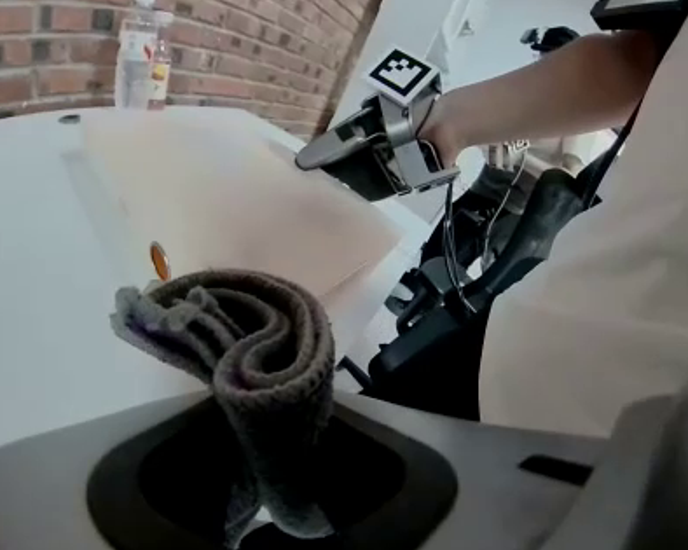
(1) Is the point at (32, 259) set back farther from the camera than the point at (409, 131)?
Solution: No.
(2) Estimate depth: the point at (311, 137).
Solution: The camera is 116.0 cm from the point at (311, 137).
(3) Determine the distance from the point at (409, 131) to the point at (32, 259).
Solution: Close to 37.6 cm.
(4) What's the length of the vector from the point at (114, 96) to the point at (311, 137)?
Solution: Roughly 92.8 cm in a straight line.
